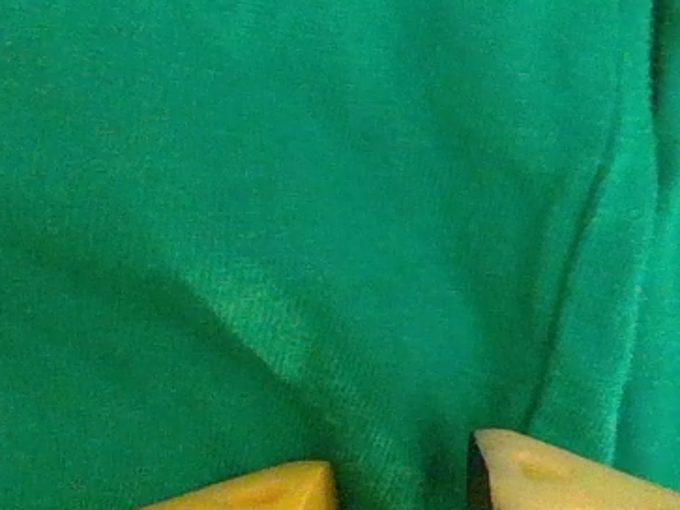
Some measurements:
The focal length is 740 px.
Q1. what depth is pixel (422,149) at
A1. The camera is 0.091 m from pixel (422,149).

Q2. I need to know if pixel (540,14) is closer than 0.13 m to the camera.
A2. yes

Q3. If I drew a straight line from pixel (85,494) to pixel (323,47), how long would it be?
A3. My estimate is 0.056 m.

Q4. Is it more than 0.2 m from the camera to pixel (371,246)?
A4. no

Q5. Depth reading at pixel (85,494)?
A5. 0.083 m from the camera.

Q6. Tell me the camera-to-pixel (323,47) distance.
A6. Roughly 0.085 m from the viewpoint.

